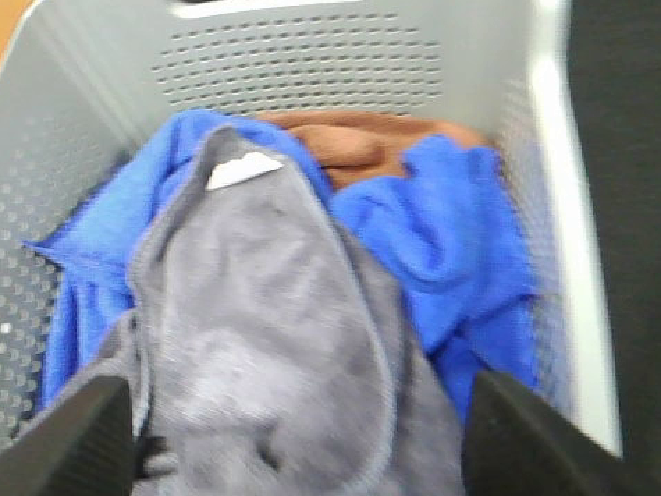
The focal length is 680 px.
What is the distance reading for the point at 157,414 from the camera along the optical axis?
11.34 inches

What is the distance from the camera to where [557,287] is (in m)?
0.25

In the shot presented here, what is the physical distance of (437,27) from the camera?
14.54 inches

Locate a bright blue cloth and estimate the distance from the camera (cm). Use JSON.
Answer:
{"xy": [452, 247], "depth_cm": 32.7}

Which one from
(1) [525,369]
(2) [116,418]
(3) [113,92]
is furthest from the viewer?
(3) [113,92]

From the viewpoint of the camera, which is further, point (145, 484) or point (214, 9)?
point (214, 9)

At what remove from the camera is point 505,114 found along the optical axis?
351 mm

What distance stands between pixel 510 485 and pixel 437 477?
0.566 ft

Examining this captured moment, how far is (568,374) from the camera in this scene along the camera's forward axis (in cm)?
23.1

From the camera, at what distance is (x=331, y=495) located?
0.25 m

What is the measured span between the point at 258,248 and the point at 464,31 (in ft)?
0.52

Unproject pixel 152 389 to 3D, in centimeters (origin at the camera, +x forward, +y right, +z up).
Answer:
(29.2, -7.6, -6.1)

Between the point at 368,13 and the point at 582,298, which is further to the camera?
the point at 368,13

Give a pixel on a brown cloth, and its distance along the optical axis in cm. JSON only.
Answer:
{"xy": [341, 134], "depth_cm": 42.5}

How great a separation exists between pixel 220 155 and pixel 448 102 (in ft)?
0.46

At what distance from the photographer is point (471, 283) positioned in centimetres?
33.1

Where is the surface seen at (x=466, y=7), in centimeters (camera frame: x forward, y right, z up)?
(35.2, 6.9, 12.2)

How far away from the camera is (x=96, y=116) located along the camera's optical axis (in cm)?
40.2

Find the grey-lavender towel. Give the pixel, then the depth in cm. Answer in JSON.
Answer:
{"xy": [273, 358], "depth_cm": 29.3}

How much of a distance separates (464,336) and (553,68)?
0.13 metres

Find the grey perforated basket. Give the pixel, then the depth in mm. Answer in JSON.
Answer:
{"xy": [64, 148], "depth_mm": 375}
